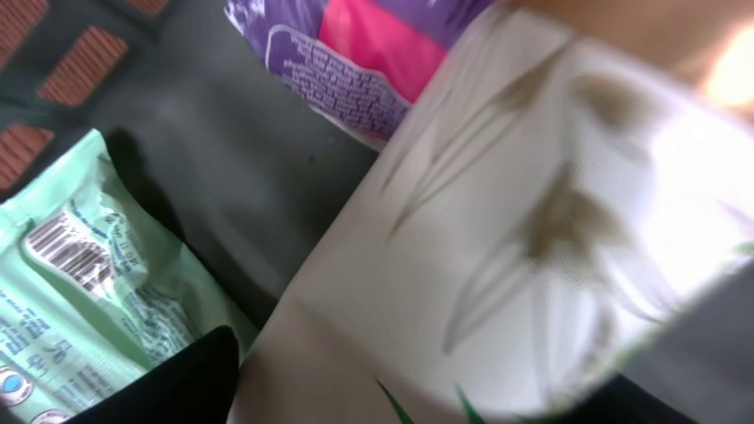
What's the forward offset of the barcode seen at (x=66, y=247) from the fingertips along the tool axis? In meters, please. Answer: 0.025
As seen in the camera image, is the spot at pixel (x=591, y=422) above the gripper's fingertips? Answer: no
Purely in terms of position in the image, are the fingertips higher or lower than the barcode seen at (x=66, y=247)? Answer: lower
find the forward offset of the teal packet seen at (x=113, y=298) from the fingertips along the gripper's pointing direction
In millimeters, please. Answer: 20
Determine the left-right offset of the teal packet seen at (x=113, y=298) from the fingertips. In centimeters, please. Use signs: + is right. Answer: -7.8
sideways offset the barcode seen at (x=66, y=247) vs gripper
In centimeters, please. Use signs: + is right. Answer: -9.1
